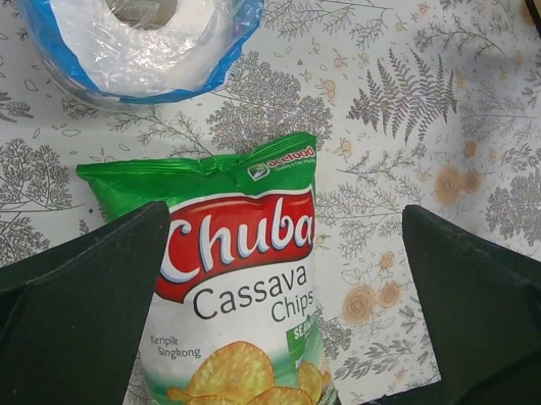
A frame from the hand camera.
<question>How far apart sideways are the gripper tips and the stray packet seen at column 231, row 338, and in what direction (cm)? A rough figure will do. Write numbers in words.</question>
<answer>left: three centimetres</answer>
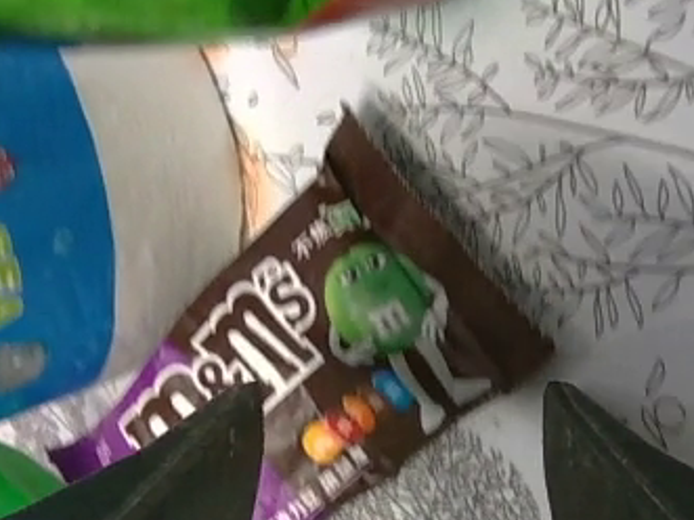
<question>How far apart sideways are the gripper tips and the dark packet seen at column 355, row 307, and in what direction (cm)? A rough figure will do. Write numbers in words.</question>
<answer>left: one centimetre</answer>
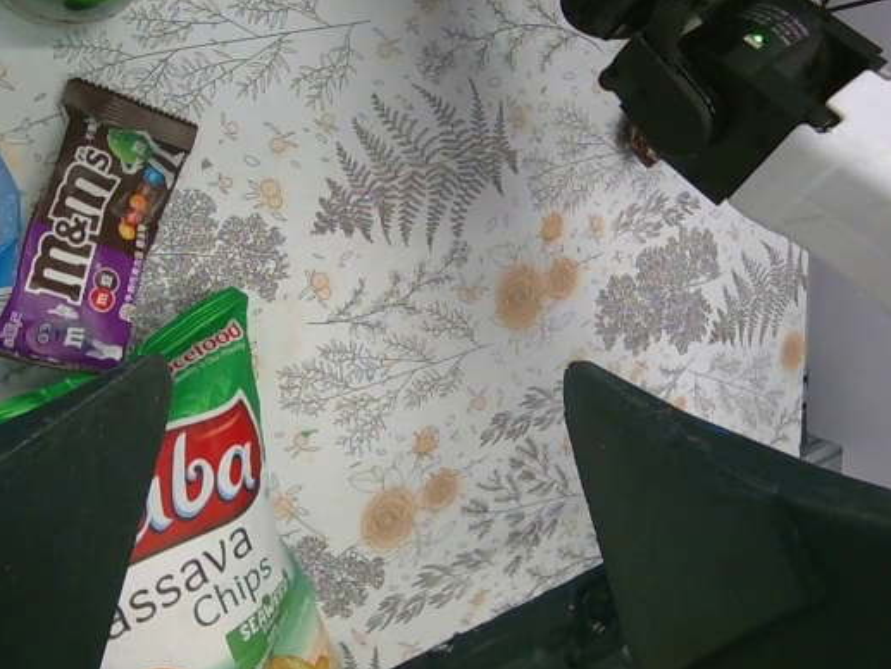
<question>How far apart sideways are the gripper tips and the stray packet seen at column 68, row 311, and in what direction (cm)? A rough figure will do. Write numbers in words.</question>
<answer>left: thirteen centimetres</answer>
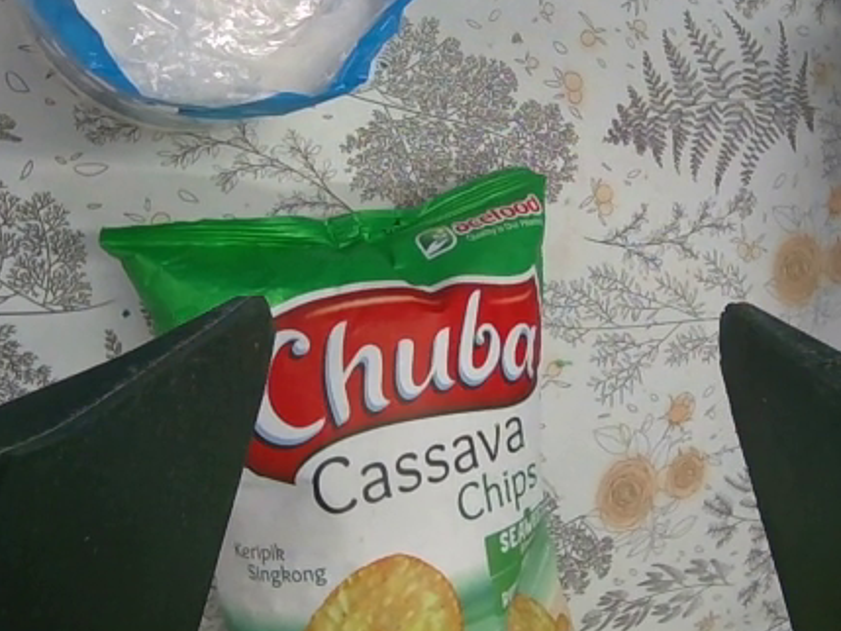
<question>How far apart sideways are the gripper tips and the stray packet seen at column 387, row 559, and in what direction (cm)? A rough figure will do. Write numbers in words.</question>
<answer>left: four centimetres</answer>
